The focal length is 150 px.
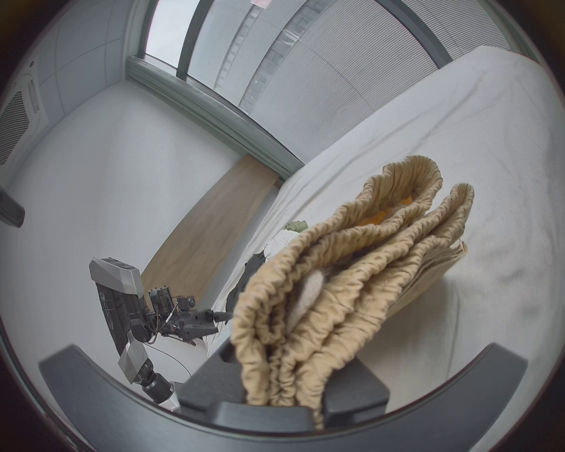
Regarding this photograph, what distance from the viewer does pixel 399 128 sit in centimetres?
39.2

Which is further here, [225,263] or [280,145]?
[280,145]

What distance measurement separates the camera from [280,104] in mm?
1015

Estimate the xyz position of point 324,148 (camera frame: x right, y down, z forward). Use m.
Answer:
(0.354, -0.653, 1.152)

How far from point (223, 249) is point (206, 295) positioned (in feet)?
1.04

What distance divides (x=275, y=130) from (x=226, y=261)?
1.16m

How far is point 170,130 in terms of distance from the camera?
1.05 metres

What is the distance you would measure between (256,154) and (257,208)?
52.4cm

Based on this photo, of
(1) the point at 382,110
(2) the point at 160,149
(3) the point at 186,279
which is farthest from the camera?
(2) the point at 160,149

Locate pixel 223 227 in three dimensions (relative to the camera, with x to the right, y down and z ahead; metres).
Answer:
(-0.420, 0.000, 1.052)

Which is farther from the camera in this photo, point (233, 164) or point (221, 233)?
point (233, 164)

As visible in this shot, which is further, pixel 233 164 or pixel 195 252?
pixel 233 164

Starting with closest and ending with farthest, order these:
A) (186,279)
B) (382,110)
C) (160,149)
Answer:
(382,110) < (186,279) < (160,149)

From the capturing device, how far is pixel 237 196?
46.58 inches

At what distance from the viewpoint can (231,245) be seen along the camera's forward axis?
3.415 feet

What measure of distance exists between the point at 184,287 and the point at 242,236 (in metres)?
0.53

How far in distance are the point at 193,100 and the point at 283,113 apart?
32.43 inches

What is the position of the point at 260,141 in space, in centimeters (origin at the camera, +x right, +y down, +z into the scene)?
(-18.2, -73.4, 119.6)

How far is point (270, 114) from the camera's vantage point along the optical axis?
111.1 cm

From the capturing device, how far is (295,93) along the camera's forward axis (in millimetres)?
909

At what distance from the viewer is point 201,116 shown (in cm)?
111.5

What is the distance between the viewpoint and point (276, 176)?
4.742 feet

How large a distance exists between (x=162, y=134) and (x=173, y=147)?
0.20m
